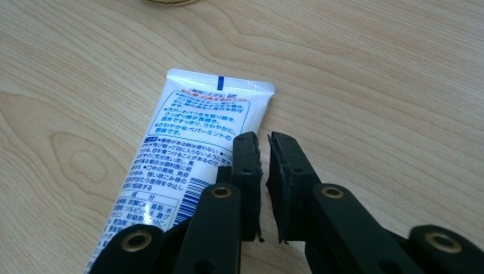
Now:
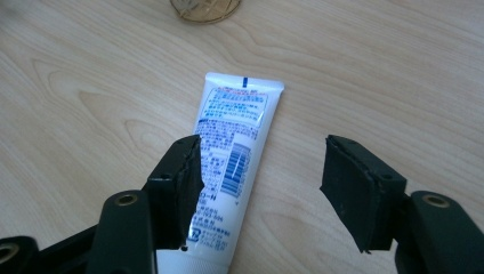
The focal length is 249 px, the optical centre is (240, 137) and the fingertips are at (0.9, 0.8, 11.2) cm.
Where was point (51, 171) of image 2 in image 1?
out of view
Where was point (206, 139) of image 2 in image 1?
[148, 171]
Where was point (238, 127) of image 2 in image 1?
[200, 151]
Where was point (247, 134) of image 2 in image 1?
[213, 162]
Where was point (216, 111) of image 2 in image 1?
[171, 125]
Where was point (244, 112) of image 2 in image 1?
[213, 127]
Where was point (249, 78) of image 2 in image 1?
[226, 77]
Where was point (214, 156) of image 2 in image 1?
[156, 202]
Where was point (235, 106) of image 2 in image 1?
[201, 118]
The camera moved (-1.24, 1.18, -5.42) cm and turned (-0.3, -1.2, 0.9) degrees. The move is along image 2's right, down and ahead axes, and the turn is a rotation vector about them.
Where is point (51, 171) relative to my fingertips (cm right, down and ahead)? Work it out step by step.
Same point in image 1: out of view, so can't triangulate
Depth by eye: about 18.3 cm
Right of the camera: about -14.1 cm
Down from the camera: about 2.5 cm
Offset = (right, down, depth) - fingertips = (-14.1, 2.5, 18.3) - (0.9, 0.8, 11.2) = (-15.0, 1.7, 7.1) cm
Between the fingers? no
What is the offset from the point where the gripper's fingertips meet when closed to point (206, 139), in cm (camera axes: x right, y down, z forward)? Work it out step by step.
Same point in image 1: (148, 171)
Lens distortion: small
With the camera's turn undone = (148, 171) rotated by (0.3, 1.2, -0.9) degrees = (154, 171)
Shift in x = 154 - 206 = -52 px
Pixels from centre = 154 - 240 = -86 px
Depth = (focal length * move right - pixels from centre * move ahead) / shift = (249 * (-1.24) - (-86) * (-5.42)) / (-52) = (-308.76 - 466.12) / (-52) = -774.88 / (-52) = 14.9 cm
Right of the camera = (x - centre x) * depth / focal length = (206 - 240) * 14.9 / 249 = -2.0 cm
Down from the camera = (y - centre y) * depth / focal length = (139 - 137) * 14.9 / 249 = 0.1 cm
Offset = (right, down, depth) - fingertips = (-2.0, 0.1, 14.9) - (0.9, 0.8, 11.2) = (-2.9, -0.7, 3.7) cm
Between the fingers? no
